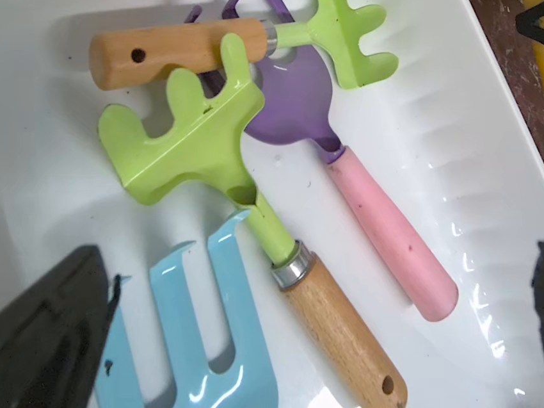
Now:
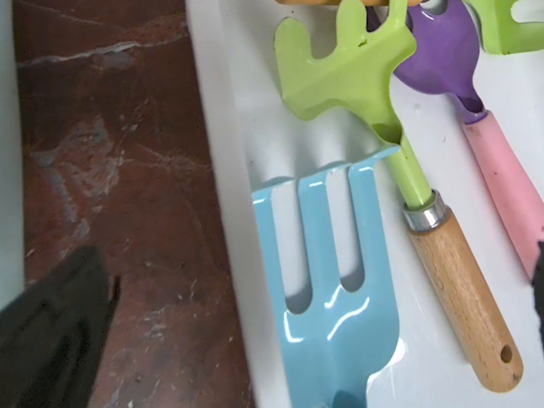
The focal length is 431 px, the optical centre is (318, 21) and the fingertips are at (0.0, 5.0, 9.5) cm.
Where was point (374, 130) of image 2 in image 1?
[229, 196]
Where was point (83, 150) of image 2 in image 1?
out of view
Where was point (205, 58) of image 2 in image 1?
out of view
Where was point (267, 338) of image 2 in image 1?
out of view
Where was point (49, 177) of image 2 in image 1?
out of view
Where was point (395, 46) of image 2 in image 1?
[243, 105]
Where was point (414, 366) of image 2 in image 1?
out of view
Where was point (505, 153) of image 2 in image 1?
[366, 183]
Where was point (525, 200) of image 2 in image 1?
[391, 224]
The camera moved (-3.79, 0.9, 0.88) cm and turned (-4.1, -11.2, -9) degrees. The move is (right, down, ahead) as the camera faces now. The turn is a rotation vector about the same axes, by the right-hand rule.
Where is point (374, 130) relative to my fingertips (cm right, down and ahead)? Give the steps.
Same point in image 1: (229, 196)
Lens distortion: small
Without the rotation = (229, 196) rotated by (4.1, 11.2, 9) degrees = (293, 148)
Disparity in x = 293 - 374 = -81 px
Pixels from centre = 293 - 318 = -25 px
Depth = (focal length × move right - pixels from centre × move ahead) / disparity = (431 × (-3.79) - (-25) × 0.88) / (-81) = (-1633.49 - (-22)) / (-81) = -1611.49 / (-81) = 19.9 cm
Right of the camera ≈ 2.5 cm
Down from the camera ≈ 4.7 cm
From the fingertips = (right, down, depth) - fingertips = (2.5, 4.7, 19.9) - (0.0, 5.0, 9.5) = (2.5, -0.3, 10.4) cm
Is that point where the fingertips would close? no
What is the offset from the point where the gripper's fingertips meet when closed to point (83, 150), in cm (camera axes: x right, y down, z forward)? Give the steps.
Same point in image 1: out of view, so can't triangulate
Depth ≈ 15.5 cm
Right of the camera ≈ -8.5 cm
Down from the camera ≈ 4.3 cm
From the fingertips = (right, down, depth) - fingertips = (-8.5, 4.3, 15.5) - (0.0, 5.0, 9.5) = (-8.5, -0.7, 6.0) cm
Is that point where the fingertips would close? no
